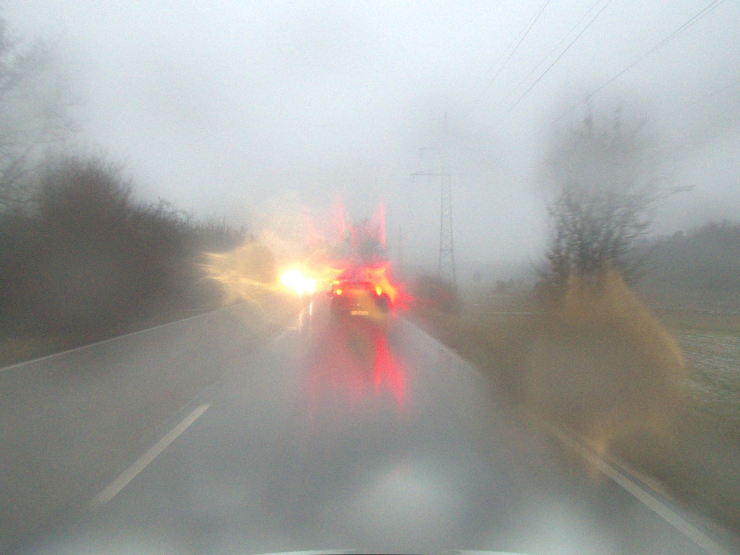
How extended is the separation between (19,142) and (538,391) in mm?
22508

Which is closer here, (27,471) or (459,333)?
(27,471)

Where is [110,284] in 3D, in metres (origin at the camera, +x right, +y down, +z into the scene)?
(-12.22, 0.32, 35.06)

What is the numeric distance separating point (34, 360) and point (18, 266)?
40.6 feet

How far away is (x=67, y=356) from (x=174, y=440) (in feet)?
28.0

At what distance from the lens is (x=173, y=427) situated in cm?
737

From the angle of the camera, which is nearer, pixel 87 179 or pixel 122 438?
pixel 122 438

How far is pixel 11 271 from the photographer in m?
23.0

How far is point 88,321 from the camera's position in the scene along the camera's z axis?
28536mm

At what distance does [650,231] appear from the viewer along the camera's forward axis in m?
18.0

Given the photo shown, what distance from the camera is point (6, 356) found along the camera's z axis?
1353cm

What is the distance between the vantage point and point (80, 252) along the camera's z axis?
3076 centimetres

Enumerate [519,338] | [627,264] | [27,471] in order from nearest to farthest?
[27,471] < [519,338] < [627,264]

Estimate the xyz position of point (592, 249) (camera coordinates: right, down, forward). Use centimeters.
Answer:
(579, -70, 1951)

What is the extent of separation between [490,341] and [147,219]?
3187cm

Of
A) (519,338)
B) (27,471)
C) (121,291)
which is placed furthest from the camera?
(121,291)

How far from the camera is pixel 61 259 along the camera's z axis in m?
27.5

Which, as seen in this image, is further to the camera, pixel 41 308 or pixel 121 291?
pixel 121 291

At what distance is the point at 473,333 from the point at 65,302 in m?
15.8

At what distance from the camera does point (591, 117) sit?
19510mm

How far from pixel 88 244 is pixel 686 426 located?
29.9 m

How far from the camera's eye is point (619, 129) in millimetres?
19414

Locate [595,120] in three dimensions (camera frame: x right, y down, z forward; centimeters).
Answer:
(591, -395, 1964)
